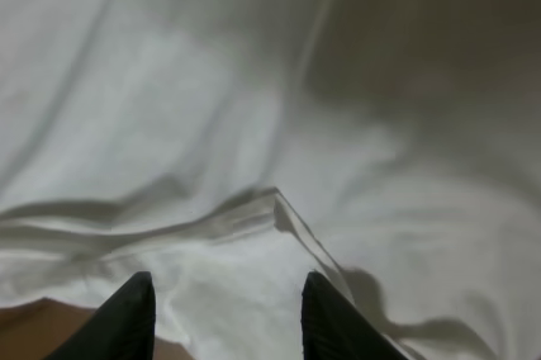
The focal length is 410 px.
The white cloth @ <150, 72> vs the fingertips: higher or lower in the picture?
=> Higher
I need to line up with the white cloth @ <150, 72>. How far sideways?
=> Left by 3.6 centimeters
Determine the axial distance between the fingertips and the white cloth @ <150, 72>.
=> Approximately 10.9 centimeters
